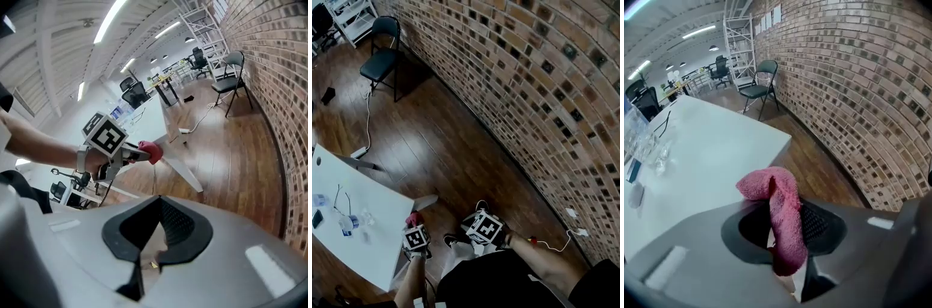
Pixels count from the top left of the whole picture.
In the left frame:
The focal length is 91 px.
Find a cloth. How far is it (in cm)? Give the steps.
Position in the image: (151, 150)
Opposite edges: (143, 140), (159, 159)
Apparent size = sqrt((159 - 143)**2 + (159 - 140)**2) = 25 px
Physical size ~ 8.3 cm
Distance = focal length * physical size / apparent size = 91 * 8.3 / 25 = 30.2 cm
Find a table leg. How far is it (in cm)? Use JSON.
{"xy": [183, 169], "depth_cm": 47.6}
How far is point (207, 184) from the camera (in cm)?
80.3
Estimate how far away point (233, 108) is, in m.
1.110
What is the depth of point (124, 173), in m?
1.776
